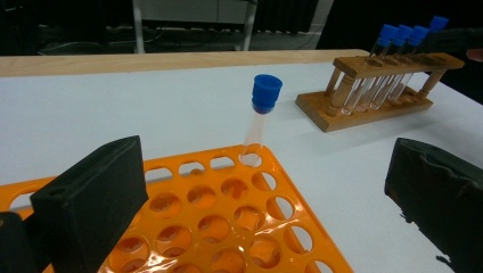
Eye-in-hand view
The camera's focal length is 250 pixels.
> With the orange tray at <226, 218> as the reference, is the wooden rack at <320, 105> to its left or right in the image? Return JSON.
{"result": "right"}
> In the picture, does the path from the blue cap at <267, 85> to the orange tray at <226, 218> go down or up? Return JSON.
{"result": "down"}
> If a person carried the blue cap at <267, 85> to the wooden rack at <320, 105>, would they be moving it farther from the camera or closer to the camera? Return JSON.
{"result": "farther"}
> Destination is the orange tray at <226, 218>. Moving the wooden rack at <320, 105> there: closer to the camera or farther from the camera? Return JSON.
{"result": "closer"}
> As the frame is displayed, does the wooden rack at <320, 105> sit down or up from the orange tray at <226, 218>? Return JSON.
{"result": "up"}
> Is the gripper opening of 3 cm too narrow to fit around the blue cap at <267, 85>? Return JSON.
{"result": false}
